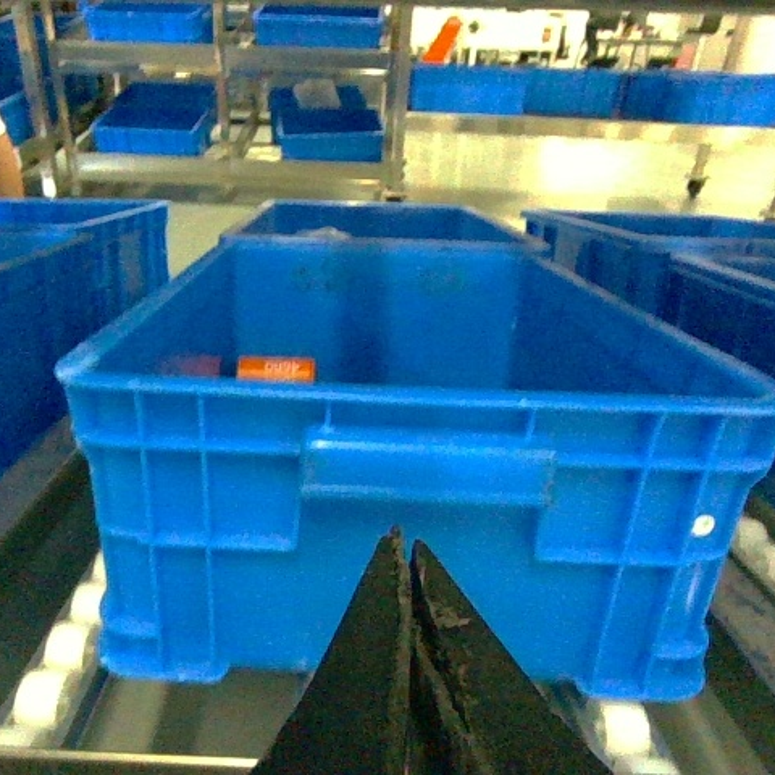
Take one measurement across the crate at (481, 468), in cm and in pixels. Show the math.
Physical size ~ 29.1 cm
Edge pixels: (84, 453), (755, 479)
Size in the image = sqrt((755 - 84)**2 + (479 - 453)**2) = 672 px
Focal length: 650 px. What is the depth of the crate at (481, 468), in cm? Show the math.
Distance = focal length * physical size / size in the image = 650 * 29.1 / 672 = 28.1 cm
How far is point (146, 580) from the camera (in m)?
0.305
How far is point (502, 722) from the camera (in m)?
0.067
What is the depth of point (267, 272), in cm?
64.8
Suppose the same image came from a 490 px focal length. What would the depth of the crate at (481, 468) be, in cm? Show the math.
Distance = focal length * physical size / size in the image = 490 * 29.1 / 672 = 21.2 cm
